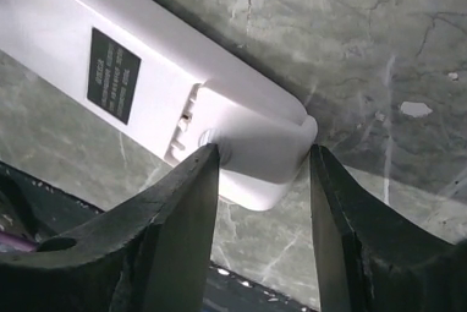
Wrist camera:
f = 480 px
Test item: indicate whether the remote control at (21, 5) is located left or right of the gripper.
left

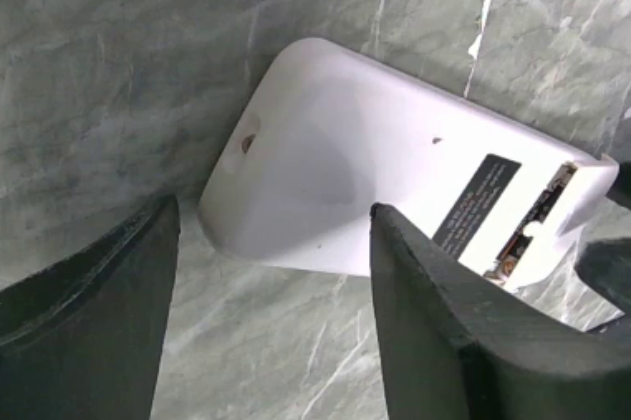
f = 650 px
Test item: indicate whether the remote control at (350, 149) is located left or right of the gripper.
right

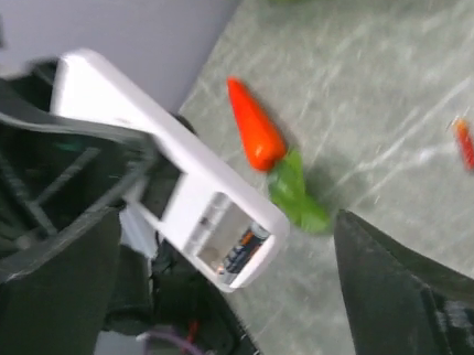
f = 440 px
Test item: indicate whether the remote control at (201, 184) is located left or right of the gripper.
left

